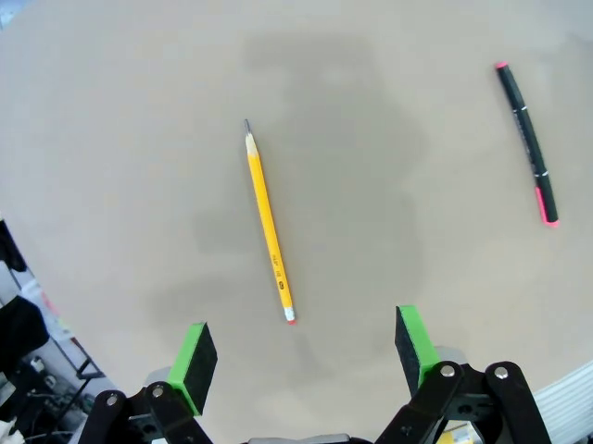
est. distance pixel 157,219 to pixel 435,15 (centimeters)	25.2
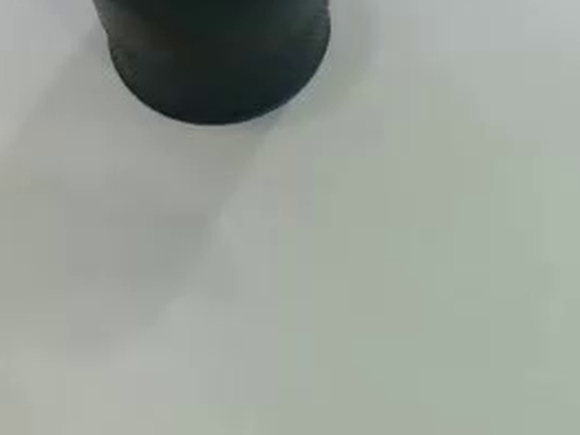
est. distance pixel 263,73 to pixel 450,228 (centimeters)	8.4
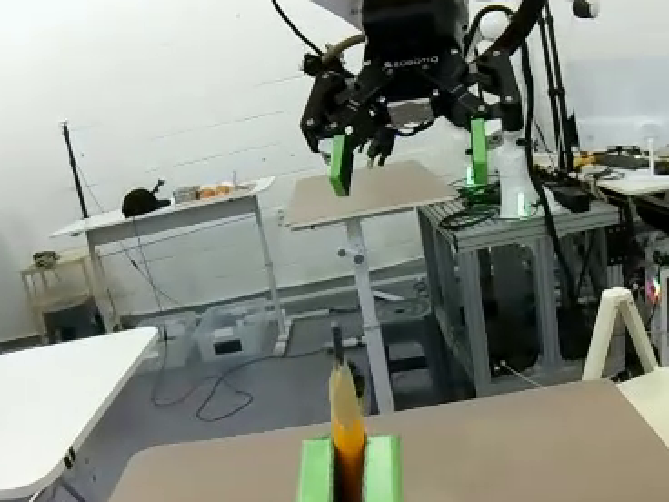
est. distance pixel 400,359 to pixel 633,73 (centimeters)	154.0
